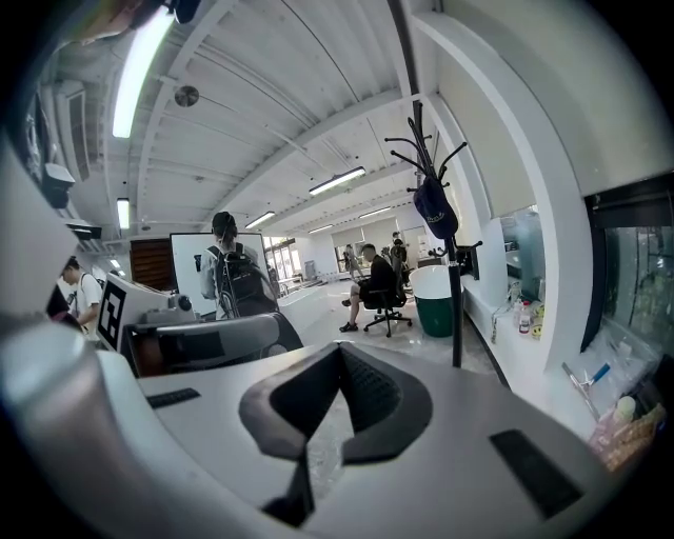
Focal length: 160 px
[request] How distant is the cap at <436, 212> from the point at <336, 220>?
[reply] Estimated: 4.39 m.
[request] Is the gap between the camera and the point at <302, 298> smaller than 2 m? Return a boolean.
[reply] False
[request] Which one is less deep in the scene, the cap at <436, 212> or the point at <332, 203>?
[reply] The cap at <436, 212> is nearer the lens.
